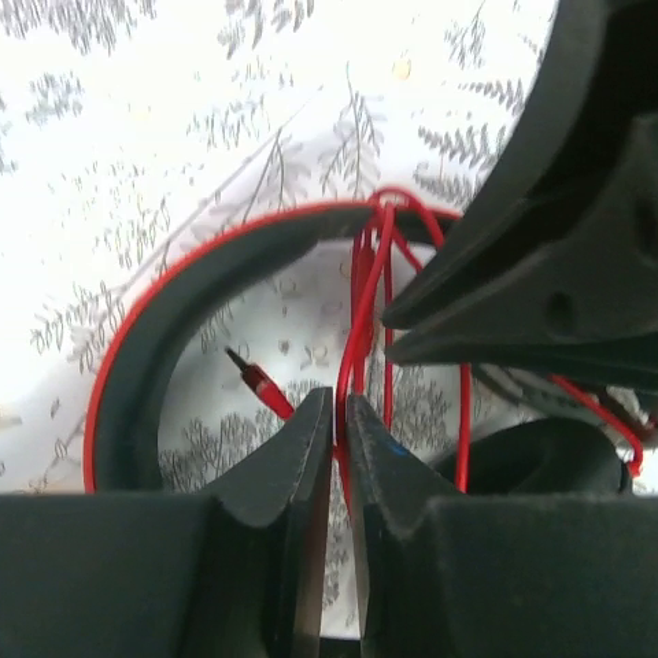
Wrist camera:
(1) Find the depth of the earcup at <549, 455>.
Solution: 16.6 cm.
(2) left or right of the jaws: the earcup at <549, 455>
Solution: Right.
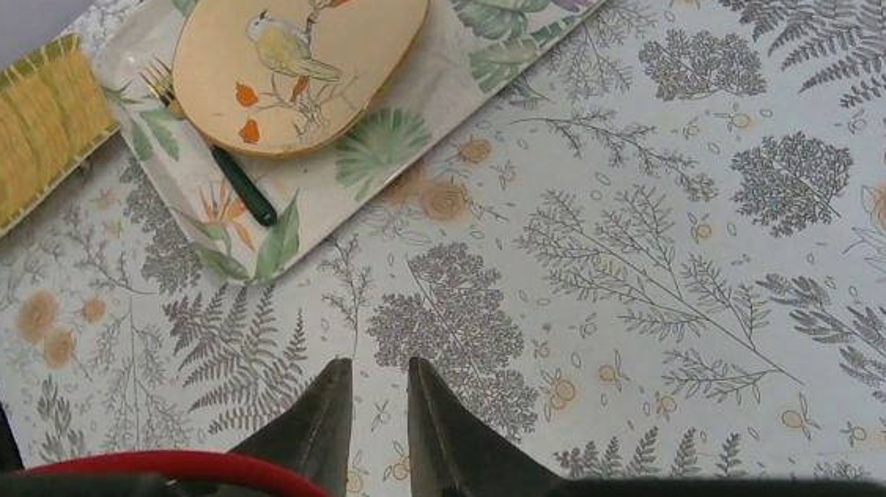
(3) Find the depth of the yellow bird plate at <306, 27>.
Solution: 46.2 cm.
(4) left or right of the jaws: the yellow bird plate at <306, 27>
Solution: Left.
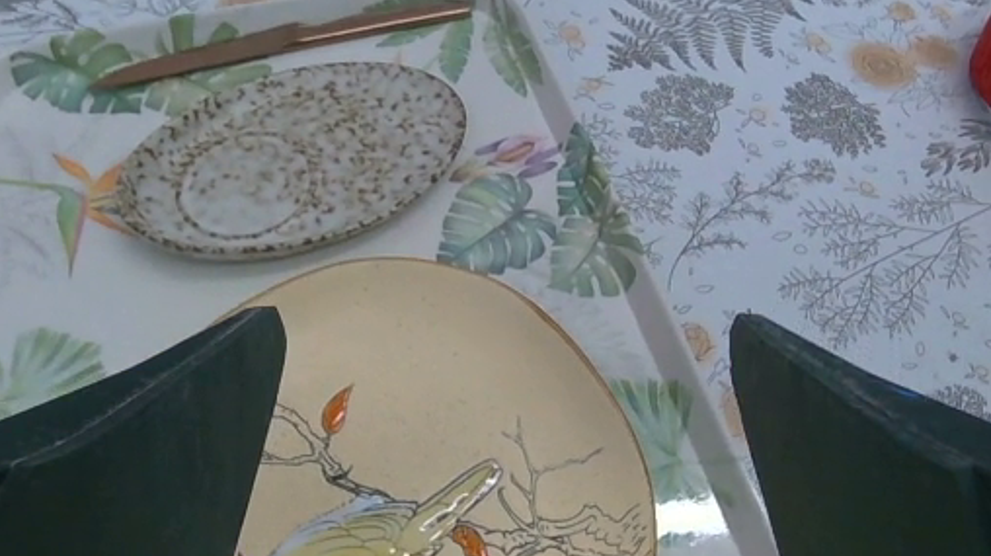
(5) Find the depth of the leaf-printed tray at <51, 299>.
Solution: 34.4 cm.
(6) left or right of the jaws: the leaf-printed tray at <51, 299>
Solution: Left.
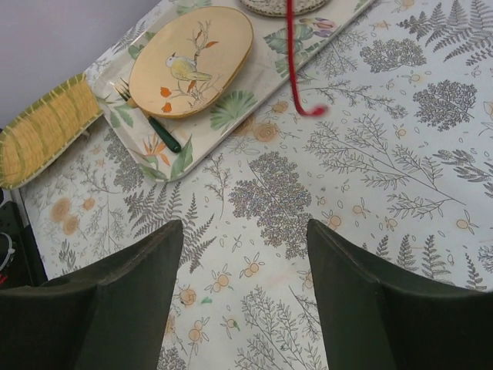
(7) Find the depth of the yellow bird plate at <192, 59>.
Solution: 45.6 cm.
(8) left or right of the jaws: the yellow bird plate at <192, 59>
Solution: Left.
